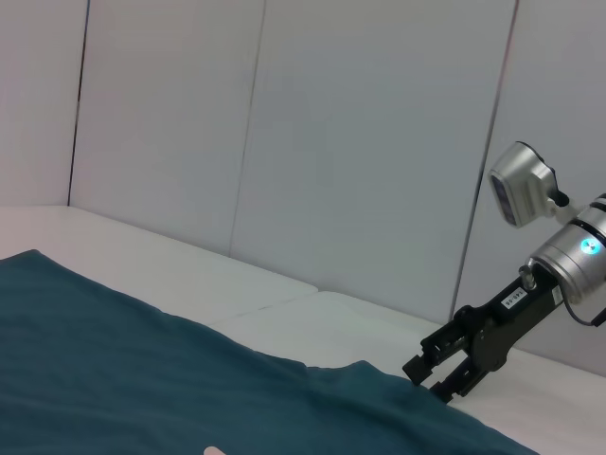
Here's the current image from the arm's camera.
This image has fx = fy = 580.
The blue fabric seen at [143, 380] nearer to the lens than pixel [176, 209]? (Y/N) Y
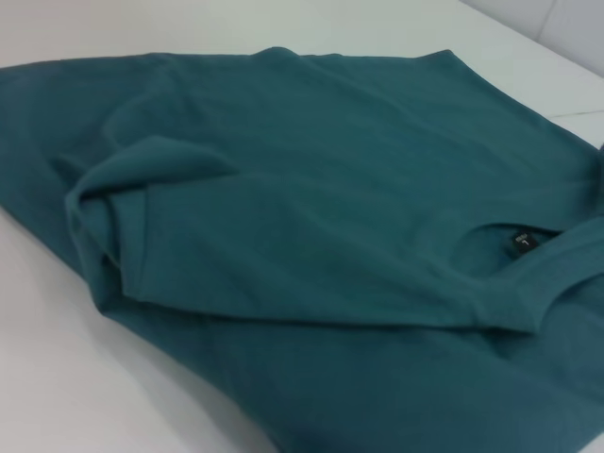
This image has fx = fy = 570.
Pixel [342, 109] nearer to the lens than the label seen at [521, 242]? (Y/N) N
